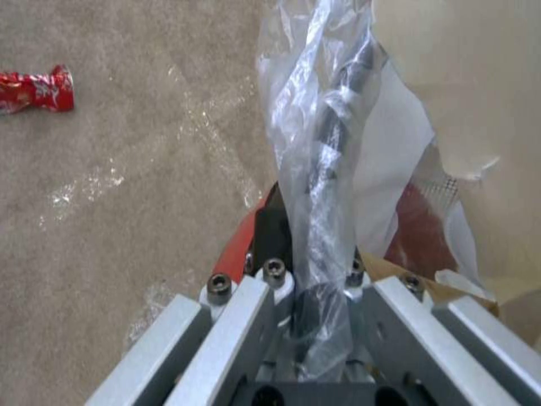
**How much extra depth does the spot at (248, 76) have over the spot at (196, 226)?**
17.0 cm

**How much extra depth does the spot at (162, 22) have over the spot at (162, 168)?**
12.6 cm

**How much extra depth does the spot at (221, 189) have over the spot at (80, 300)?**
12.8 cm

